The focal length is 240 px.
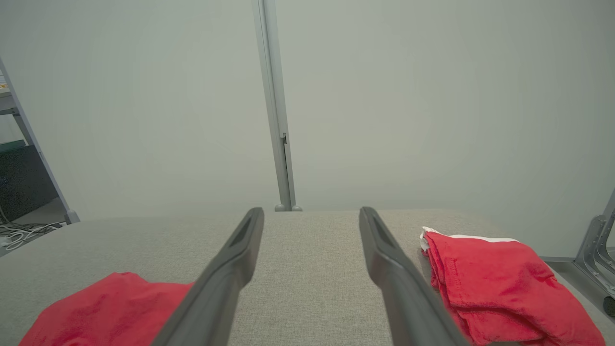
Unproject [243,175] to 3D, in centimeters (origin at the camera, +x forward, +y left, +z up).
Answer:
(87.4, 23.1, 5.8)

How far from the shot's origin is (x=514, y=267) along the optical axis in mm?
279

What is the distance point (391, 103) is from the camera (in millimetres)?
694

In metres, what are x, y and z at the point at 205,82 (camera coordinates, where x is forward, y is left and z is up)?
(0.768, 0.327, 0.355)

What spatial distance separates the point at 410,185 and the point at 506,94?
0.36m

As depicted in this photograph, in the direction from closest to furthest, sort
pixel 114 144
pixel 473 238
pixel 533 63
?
1. pixel 473 238
2. pixel 533 63
3. pixel 114 144

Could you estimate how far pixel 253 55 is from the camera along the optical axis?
718 mm

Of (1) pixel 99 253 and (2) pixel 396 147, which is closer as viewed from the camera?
(1) pixel 99 253

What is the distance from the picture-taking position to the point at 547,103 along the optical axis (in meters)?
0.62

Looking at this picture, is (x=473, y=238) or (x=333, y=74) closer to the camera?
(x=473, y=238)

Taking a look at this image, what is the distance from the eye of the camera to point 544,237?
0.76 m

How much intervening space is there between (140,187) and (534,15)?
138.1cm

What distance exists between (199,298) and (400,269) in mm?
60

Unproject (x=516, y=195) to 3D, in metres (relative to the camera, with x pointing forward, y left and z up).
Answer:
(0.729, -0.668, -0.013)

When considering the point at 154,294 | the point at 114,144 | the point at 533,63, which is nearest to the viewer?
the point at 154,294

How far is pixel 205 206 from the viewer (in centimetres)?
94.5

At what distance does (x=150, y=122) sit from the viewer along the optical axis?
0.85 m

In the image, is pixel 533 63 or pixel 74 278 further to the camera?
pixel 533 63

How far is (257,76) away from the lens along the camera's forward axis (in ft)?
2.42

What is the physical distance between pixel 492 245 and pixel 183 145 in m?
0.92

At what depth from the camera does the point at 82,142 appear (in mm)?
913

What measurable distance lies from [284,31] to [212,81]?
277 mm

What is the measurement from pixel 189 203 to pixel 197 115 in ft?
1.16
